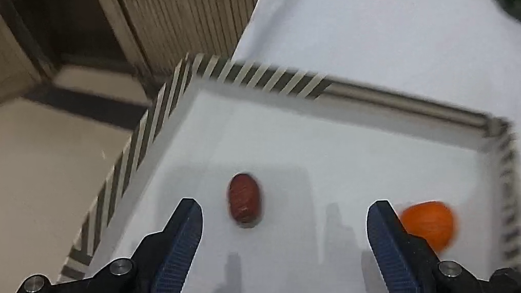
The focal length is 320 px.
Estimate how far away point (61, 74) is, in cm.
148.0
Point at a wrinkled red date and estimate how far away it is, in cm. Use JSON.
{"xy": [243, 190], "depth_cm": 17.2}
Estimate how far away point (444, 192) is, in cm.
17.8
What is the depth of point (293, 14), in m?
0.294
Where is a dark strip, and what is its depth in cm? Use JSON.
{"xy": [95, 107], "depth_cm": 131.1}
